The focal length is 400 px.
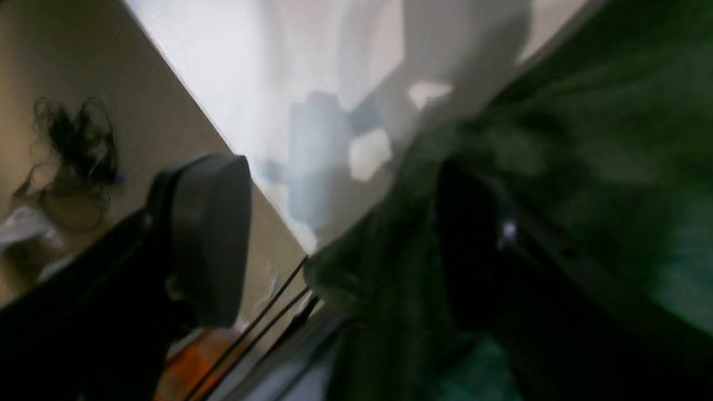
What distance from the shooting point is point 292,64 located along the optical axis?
0.171 m

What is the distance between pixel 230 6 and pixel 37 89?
81.00 inches

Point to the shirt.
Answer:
(633, 141)

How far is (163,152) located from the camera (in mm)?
1394

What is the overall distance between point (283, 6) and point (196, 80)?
7.1 cm

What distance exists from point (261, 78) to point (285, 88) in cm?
1.4

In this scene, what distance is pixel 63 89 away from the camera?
1.572m

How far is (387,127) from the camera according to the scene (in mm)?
162

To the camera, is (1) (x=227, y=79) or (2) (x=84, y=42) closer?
(1) (x=227, y=79)

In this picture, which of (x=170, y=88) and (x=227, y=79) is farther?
(x=170, y=88)

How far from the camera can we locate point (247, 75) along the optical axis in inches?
7.34

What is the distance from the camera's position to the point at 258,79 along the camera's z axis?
184 mm

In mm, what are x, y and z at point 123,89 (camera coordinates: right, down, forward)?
(-817, -387, 1372)

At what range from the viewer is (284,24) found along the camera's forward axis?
165 millimetres

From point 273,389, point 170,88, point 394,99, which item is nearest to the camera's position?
point 394,99

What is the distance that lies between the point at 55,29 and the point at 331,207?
1791mm

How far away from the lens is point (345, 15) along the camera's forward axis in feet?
0.498

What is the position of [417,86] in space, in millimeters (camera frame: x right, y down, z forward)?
(23, -42, 151)
